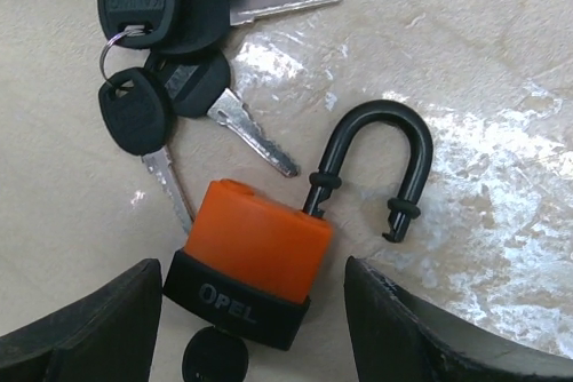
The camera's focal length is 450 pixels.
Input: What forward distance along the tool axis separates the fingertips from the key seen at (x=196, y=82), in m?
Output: 0.05
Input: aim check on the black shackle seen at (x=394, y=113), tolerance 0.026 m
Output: no
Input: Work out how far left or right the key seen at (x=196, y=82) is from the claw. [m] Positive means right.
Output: -0.02
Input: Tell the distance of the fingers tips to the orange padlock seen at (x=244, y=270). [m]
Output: 0.01
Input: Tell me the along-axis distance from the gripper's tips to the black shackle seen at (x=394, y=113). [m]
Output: 0.03
